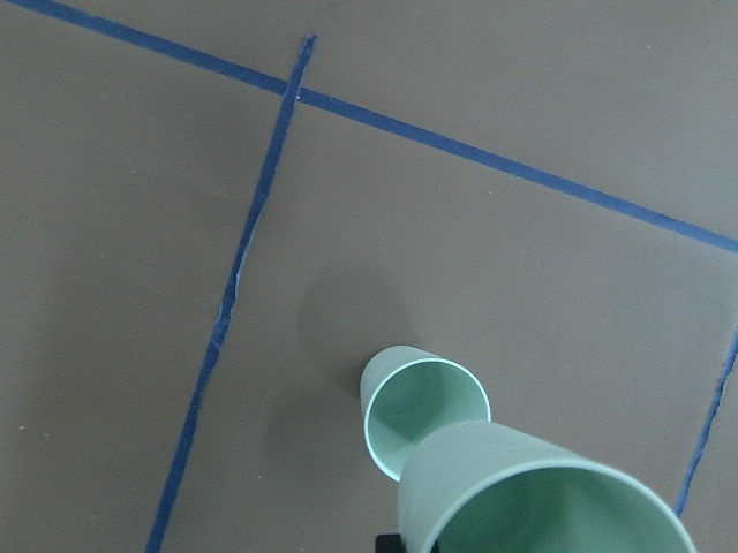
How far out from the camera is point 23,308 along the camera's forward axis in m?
0.345

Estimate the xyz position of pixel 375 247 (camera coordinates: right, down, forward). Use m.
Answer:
(0.004, -0.022, 0.375)

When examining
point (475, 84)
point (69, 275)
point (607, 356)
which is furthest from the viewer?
point (607, 356)

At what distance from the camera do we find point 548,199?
391 mm

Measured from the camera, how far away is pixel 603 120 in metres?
0.392

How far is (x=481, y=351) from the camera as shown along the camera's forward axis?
39.4 centimetres

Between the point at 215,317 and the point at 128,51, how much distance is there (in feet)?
0.590

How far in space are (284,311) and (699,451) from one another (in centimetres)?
35.1

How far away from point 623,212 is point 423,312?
0.169 meters

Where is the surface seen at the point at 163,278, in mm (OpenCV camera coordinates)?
(-137, 0, 357)

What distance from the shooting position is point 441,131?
375 mm

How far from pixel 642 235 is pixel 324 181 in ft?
0.798

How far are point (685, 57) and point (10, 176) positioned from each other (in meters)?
0.478

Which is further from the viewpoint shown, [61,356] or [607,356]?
[607,356]

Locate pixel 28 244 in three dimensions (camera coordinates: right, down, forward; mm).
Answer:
(-219, -22, 343)

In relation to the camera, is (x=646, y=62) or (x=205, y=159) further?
(x=646, y=62)

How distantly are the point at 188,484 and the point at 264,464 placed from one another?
0.173ft

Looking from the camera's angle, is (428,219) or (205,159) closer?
(205,159)

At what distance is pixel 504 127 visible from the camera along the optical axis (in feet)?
1.251

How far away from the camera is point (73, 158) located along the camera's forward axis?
1.121 feet

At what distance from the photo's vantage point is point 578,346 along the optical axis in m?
0.405

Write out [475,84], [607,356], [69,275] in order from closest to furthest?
[69,275] < [475,84] < [607,356]

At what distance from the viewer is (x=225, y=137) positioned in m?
0.354
